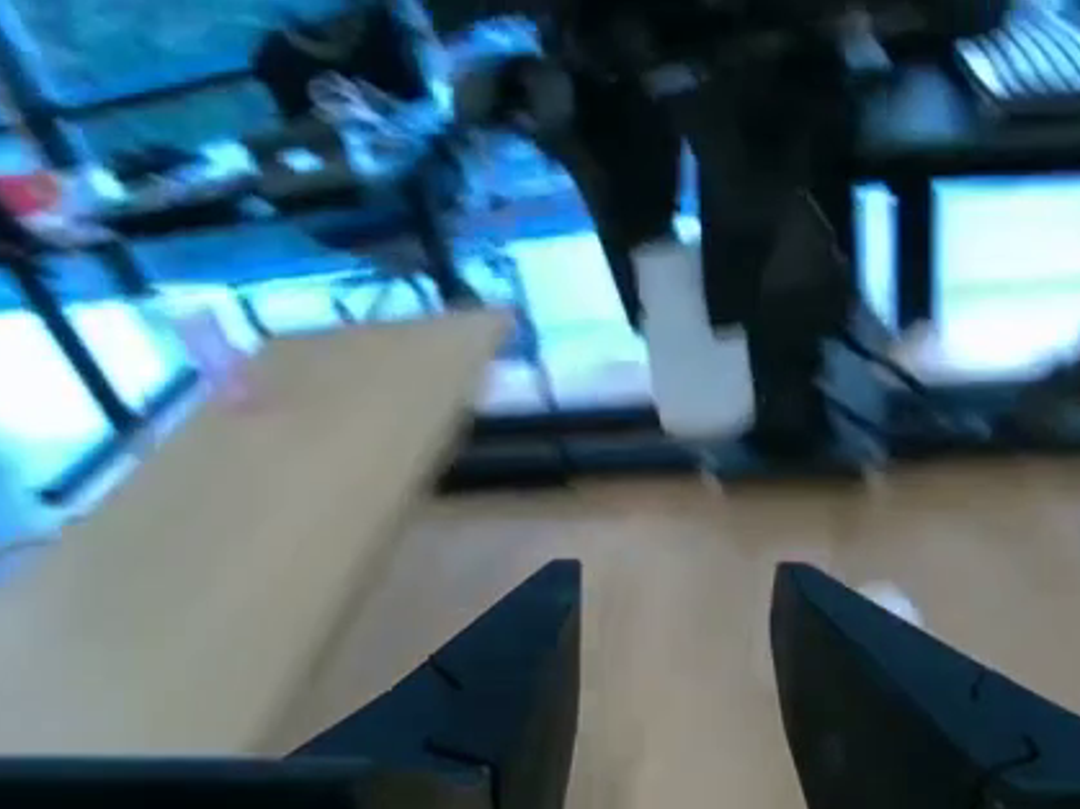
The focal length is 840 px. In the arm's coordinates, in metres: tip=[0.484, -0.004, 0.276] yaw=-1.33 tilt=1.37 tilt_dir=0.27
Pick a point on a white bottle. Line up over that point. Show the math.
White bottle: pixel (692, 351)
Spot straight below the gripper: below the image
Offset right in the image ≈ 0.011 m
Offset up in the image ≈ 0.173 m
Image right, in the arm's axes = (cos(yaw), sin(yaw)) = (cos(-1.33), sin(-1.33)) = (0.238, -0.971)
Image up, in the arm's axes = (-sin(yaw), cos(yaw)) = (0.971, 0.238)
Move = offset right × image right + offset up × image up = 0.011 × (0.238, -0.971) + 0.173 × (0.971, 0.238) = (0.171, 0.030) m
New position = tip + move = (0.484, -0.004) + (0.171, 0.030) = (0.655, 0.026) m
Length of the move = √(0.171² + 0.030²) = 0.174 m
Lined up already (within 0.02 m)? 0.174 ≥ 0.02, so no
